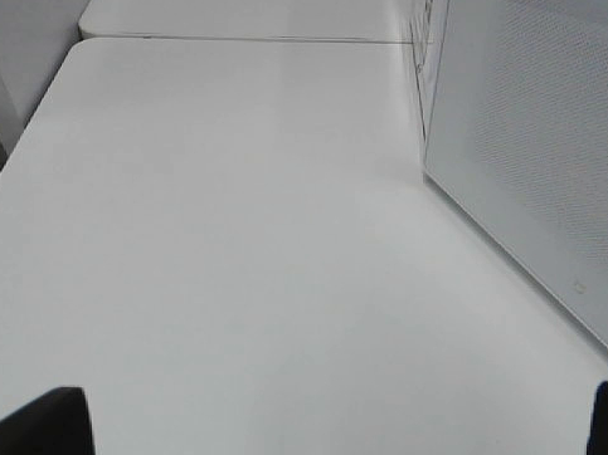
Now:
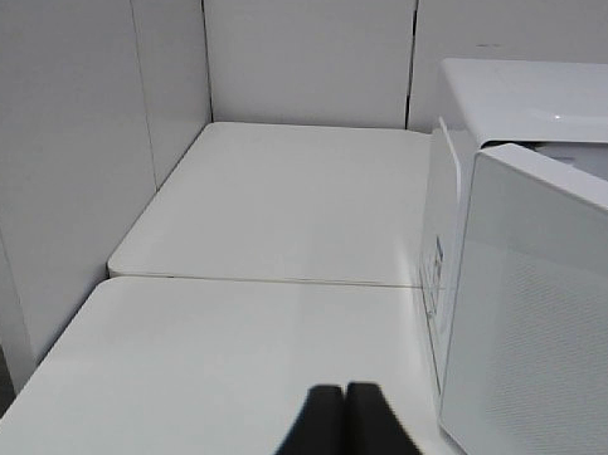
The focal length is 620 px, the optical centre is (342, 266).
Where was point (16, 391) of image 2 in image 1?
[8, 153]
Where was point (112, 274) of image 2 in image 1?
[85, 35]
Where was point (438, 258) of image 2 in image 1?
[428, 0]
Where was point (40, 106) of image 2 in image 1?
out of view
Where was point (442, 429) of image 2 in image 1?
[425, 174]
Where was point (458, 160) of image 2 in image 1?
out of view
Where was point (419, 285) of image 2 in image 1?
[410, 41]
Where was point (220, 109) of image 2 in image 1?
out of view
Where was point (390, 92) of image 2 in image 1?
out of view
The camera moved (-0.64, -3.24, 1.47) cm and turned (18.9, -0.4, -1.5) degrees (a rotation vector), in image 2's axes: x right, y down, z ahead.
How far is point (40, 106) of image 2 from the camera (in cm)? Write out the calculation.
Match in image 1: out of view, so can't triangulate
Estimated depth ~ 56.7 cm
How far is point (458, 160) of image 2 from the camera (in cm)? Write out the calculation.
Match in image 1: out of view, so can't triangulate
Estimated depth ~ 47.4 cm
